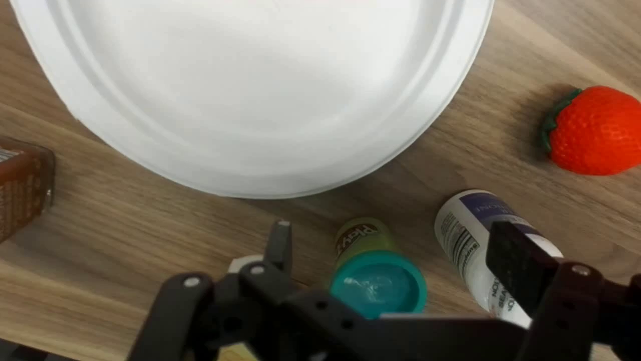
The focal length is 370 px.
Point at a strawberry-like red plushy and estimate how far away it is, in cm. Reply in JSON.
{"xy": [595, 131], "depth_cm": 17.7}
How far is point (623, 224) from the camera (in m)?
0.24
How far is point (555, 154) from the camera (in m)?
0.19
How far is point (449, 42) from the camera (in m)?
0.18
